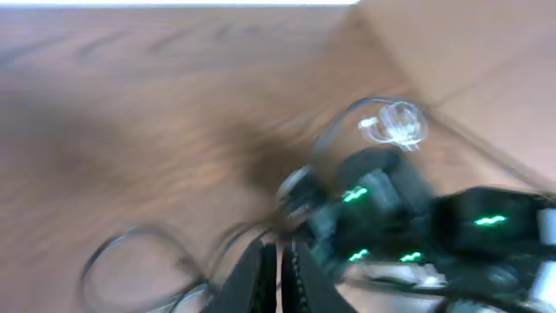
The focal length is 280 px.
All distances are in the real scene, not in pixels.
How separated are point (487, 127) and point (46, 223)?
944mm

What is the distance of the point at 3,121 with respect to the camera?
324 mm

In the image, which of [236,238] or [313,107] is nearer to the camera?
[236,238]

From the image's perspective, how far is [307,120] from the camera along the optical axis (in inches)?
22.38

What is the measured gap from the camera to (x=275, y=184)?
465mm

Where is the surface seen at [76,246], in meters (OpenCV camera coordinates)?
(-0.224, 0.098, 0.306)

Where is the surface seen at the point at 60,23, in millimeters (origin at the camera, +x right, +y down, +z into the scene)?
(-323, -197, 410)

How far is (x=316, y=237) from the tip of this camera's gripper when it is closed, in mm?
241

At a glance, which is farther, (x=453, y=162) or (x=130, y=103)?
(x=453, y=162)

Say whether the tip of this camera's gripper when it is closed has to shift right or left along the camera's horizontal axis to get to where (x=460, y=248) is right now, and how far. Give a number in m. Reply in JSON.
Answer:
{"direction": "right", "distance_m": 0.141}

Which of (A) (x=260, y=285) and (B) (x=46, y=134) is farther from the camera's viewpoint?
(B) (x=46, y=134)

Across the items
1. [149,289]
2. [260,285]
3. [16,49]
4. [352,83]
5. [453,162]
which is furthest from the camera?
[453,162]

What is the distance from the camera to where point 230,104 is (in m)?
0.493

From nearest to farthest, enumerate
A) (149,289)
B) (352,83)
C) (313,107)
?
(149,289), (313,107), (352,83)

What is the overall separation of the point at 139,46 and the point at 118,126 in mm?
157

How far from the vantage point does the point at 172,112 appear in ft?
1.420

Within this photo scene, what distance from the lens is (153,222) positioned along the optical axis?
35.3cm

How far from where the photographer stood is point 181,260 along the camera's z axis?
0.350 metres

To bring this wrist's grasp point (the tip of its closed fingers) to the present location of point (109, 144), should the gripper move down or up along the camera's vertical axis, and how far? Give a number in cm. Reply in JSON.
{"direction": "up", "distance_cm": 5.0}

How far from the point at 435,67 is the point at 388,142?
314 mm

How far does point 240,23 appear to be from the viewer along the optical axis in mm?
602

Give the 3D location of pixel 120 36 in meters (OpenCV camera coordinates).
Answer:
(-0.256, -0.194, 0.448)

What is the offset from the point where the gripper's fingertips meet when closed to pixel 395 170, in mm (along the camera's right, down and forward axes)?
(100, -22, 145)

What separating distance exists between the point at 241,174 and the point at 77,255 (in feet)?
0.746

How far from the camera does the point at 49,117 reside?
0.348m

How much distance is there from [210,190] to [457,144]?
2.477 ft

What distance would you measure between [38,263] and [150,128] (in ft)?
0.661
